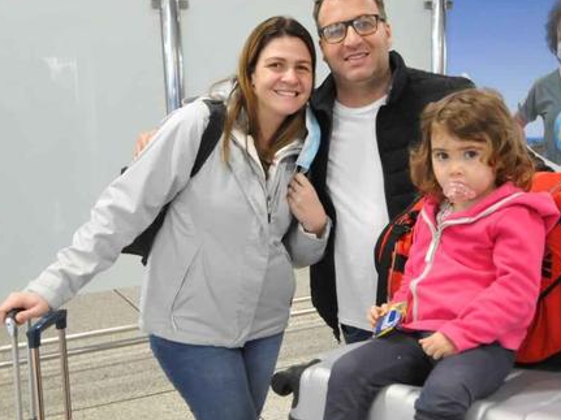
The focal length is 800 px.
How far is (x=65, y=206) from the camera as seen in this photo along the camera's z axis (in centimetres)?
403

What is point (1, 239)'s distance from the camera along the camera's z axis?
3.92 m

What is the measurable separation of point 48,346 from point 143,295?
279 cm

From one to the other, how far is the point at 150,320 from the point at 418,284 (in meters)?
0.69

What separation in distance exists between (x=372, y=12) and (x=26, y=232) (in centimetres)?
259

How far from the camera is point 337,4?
6.25 feet

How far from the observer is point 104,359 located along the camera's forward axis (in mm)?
4542

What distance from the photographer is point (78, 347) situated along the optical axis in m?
4.47

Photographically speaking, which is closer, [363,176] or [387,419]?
[387,419]

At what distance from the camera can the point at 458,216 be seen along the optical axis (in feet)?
5.21

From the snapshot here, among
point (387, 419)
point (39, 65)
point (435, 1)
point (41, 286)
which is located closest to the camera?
point (387, 419)

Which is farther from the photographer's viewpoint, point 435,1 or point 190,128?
point 435,1

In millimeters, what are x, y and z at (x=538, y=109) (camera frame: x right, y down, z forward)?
(1625, -631, 5005)

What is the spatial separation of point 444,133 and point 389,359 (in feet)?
1.49

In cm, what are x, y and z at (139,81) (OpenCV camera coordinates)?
(-71, -65, 411)

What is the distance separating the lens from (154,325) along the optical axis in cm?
194

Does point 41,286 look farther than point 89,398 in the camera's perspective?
No

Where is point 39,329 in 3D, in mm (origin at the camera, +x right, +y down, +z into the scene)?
(-481, 240, 1616)

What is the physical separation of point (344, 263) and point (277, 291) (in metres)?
0.19

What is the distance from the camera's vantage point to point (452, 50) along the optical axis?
15.4 feet

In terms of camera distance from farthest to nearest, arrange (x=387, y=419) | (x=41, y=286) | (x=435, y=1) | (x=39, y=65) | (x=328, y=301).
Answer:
(x=435, y=1) > (x=39, y=65) > (x=328, y=301) > (x=41, y=286) > (x=387, y=419)

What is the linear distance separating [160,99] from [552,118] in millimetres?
2502

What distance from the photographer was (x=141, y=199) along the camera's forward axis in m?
1.84
